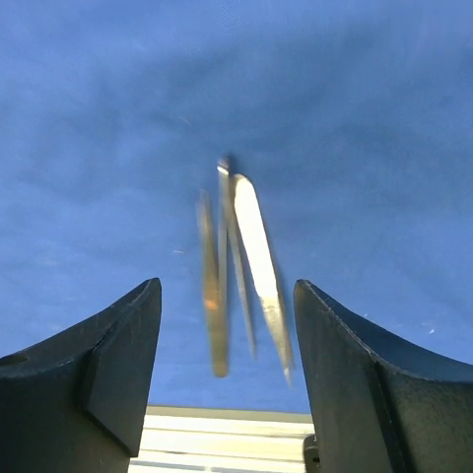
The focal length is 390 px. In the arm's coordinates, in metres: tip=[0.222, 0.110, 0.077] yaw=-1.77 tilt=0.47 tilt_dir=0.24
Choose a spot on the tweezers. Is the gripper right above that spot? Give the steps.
Tweezers: at (245, 199)
Going straight down, the gripper lands at: (251, 229)
Gap right in the picture ≈ -0.002 m
Gap up in the picture ≈ 0.017 m
Picture right, in the arm's axes = (cos(yaw), sin(yaw)) = (cos(-1.77), sin(-1.77)) = (-0.198, -0.980)
Picture up, in the arm's axes = (-sin(yaw), cos(yaw)) = (0.980, -0.198)
Move = gap right × picture right + gap up × picture up = -0.002 × (-0.198, -0.980) + 0.017 × (0.980, -0.198) = (0.017, -0.001) m
New position = tip + move = (0.222, 0.110) + (0.017, -0.001) = (0.239, 0.109) m
Distance to move = √(0.017² + (-0.001)²) = 0.017 m
Lined up (within 0.02 m)? 0.017 < 0.02, so yes
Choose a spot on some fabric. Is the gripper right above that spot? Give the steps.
Fabric: at (72, 123)
Going straight down, the gripper lands at: (251, 229)
Gap right in the picture ≈ -0.088 m
Gap up in the picture ≈ 0.052 m
Picture right, in the arm's axes = (cos(yaw), sin(yaw)) = (cos(-1.77), sin(-1.77)) = (-0.198, -0.980)
Picture up, in the arm's axes = (-sin(yaw), cos(yaw)) = (0.980, -0.198)
Move = gap right × picture right + gap up × picture up = -0.088 × (-0.198, -0.980) + 0.052 × (0.980, -0.198) = (0.068, 0.076) m
New position = tip + move = (0.222, 0.110) + (0.068, 0.076) = (0.290, 0.186) m
Distance to move = √(0.068² + 0.076²) = 0.102 m
Lined up (within 0.02 m)? 0.102 ≥ 0.02, so no
